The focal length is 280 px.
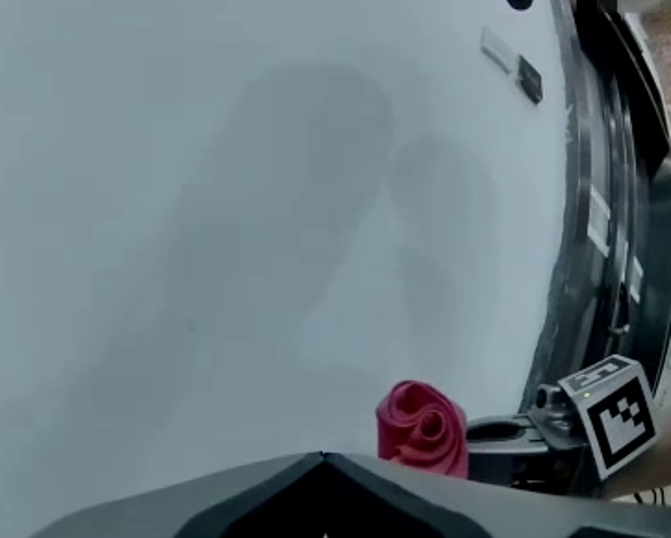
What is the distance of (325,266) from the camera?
331mm

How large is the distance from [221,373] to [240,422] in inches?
2.60

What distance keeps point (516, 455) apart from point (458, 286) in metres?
0.276

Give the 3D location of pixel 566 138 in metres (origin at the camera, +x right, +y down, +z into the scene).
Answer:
(0.561, -0.334, 0.555)

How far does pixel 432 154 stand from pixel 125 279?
1.398 ft

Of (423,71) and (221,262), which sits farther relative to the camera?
(423,71)

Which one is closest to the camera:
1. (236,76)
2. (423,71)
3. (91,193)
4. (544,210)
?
(91,193)

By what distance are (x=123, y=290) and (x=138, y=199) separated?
3.84 inches

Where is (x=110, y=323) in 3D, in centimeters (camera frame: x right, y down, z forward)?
(-24.1, 5.3, 24.6)

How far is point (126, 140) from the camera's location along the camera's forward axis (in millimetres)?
253

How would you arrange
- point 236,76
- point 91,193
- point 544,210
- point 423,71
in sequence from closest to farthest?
point 91,193 → point 236,76 → point 423,71 → point 544,210

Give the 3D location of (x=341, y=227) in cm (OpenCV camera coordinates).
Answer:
(0.8, -5.1, 33.9)

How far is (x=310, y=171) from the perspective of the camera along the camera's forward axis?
32.6 centimetres

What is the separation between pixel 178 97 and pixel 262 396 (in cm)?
36.0

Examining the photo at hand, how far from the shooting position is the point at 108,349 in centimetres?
24.3

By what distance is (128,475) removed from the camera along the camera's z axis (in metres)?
0.239

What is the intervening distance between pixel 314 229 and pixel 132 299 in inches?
8.49

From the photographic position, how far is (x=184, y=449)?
0.267 metres

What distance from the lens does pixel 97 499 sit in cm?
21.9

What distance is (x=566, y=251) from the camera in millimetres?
515

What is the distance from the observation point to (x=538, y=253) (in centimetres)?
48.4

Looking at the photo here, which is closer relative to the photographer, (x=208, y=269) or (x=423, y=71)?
(x=208, y=269)

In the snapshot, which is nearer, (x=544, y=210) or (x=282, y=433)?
(x=282, y=433)
